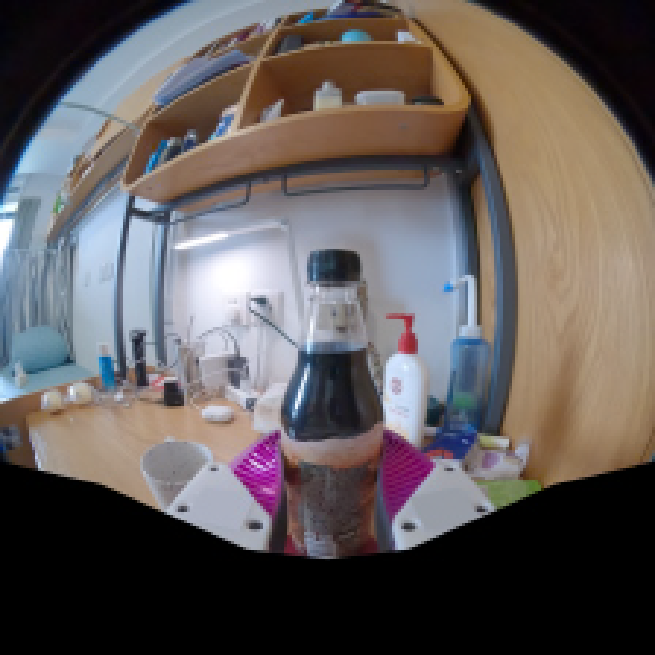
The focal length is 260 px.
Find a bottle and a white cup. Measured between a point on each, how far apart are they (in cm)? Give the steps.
Bottle: at (331, 413), depth: about 9.3 cm
White cup: at (171, 466), depth: about 20.8 cm
Gap across the image: about 21.4 cm
Depth gap = 20.8 - 9.3 = 11.5 cm
Distance = sqrt(gap across the image^2 + depth gap^2) = sqrt(21.4^2 + 11.5^2) = 24.3 cm
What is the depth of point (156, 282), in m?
0.685
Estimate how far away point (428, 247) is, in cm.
53.4
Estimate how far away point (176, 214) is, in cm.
67.5
